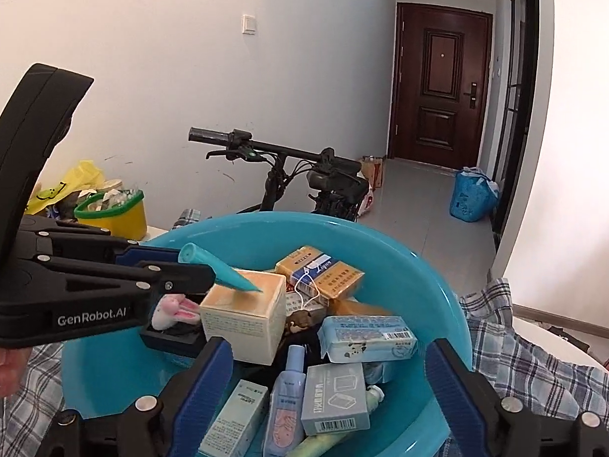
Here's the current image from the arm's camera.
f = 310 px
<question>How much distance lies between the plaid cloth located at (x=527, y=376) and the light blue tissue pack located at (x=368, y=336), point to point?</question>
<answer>20.1 centimeters</answer>
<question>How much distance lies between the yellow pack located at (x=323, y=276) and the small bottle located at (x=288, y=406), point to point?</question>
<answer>14.2 centimeters</answer>
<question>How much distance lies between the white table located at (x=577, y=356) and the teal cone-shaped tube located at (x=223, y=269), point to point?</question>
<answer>43.9 centimeters</answer>
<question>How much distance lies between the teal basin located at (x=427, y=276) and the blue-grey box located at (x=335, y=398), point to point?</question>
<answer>14.5 centimeters</answer>
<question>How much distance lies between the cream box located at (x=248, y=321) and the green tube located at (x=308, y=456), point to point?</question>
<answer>10.7 centimeters</answer>
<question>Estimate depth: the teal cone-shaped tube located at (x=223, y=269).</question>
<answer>21.4 centimeters</answer>
